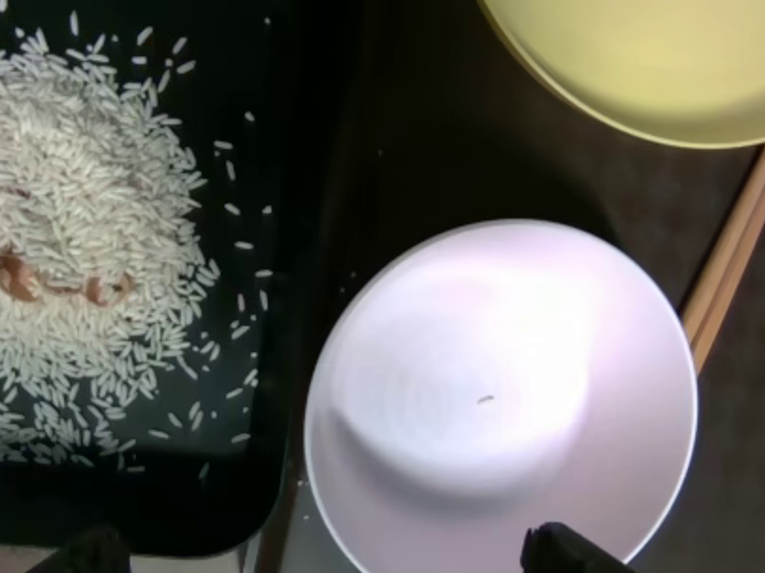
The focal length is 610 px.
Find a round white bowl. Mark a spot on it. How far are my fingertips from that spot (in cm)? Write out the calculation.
Where the fingertips would meet: at (317, 557), depth ≈ 9.5 cm
Round white bowl: at (500, 406), depth ≈ 22.3 cm
Forward = object depth - fingertip depth = 22.3 - 9.5 = 12.8 cm
Right of the fingertips ≈ 6.5 cm
Down from the fingertips ≈ -1.0 cm
Total distance = √(forward² + right² + down²) = √(12.8² + 6.5² + (-1.0)²) = 14.4 cm
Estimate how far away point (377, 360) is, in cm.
21.4
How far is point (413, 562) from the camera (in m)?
0.202
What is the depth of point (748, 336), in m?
0.236
